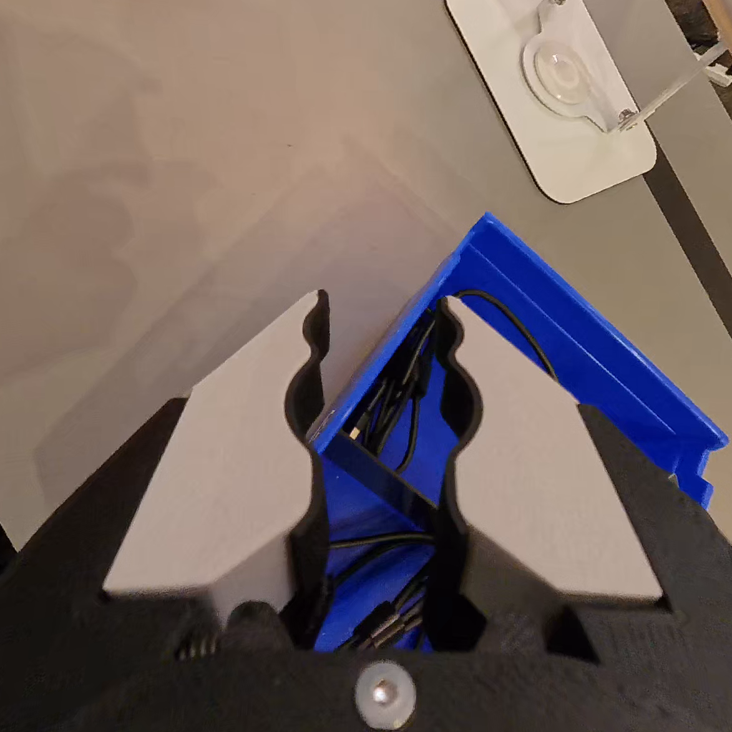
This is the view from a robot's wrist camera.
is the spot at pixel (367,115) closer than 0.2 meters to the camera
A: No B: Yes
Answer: A
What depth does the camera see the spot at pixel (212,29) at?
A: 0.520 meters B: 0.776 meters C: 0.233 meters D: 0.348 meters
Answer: D
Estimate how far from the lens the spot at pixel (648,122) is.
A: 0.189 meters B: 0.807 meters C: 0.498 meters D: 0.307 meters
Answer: C
